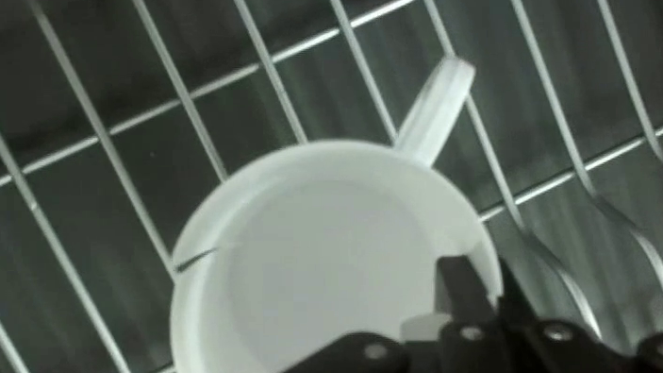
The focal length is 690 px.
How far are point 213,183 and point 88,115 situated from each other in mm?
49

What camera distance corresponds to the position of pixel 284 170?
7.03 inches

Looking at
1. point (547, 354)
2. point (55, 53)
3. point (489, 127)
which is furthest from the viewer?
point (489, 127)

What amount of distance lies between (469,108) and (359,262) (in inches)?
4.23

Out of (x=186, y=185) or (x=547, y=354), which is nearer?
(x=547, y=354)

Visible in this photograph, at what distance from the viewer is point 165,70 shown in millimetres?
251

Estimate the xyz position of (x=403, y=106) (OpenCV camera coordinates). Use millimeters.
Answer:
(27, -31, 265)

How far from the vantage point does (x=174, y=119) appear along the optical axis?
25.3 centimetres

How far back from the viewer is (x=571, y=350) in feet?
0.392

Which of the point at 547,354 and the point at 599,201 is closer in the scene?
the point at 547,354

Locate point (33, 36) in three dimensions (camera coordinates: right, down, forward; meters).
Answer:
(-0.102, -0.051, 0.243)

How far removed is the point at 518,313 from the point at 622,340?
18.3 cm

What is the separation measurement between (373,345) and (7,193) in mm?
179

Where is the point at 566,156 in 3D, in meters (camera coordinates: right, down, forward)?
(0.095, -0.012, 0.278)

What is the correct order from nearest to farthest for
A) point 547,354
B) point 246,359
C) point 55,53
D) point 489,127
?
1. point 547,354
2. point 246,359
3. point 55,53
4. point 489,127

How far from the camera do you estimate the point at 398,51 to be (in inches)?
10.31

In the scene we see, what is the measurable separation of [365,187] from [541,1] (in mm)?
134

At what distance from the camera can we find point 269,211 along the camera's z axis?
0.182 meters

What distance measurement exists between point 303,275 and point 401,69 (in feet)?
0.363

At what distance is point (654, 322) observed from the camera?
29.3 centimetres

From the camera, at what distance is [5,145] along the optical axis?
24.5 cm

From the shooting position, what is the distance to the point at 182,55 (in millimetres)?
251

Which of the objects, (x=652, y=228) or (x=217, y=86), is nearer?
(x=217, y=86)
